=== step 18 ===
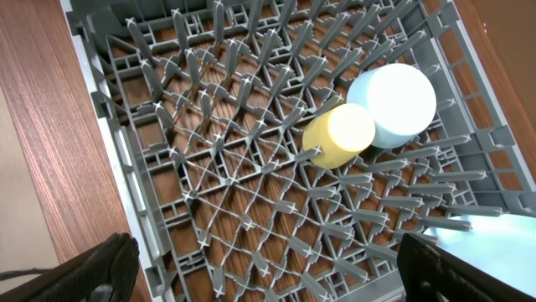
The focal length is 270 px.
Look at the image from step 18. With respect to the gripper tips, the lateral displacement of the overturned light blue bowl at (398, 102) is 165 millimetres right.
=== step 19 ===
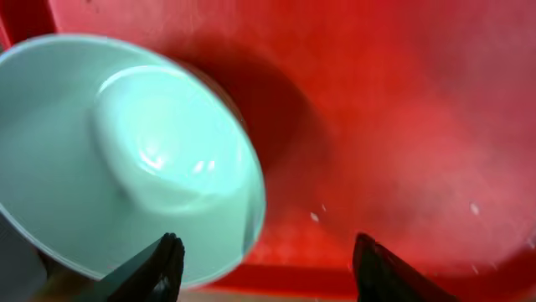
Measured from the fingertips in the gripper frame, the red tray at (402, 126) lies 71 millimetres right, 21 millimetres up and 64 millimetres forward.
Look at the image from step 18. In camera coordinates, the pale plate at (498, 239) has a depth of 358 millimetres.
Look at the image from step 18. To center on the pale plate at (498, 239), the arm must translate right.
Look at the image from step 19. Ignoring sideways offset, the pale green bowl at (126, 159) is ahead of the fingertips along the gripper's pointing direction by 67 millimetres.
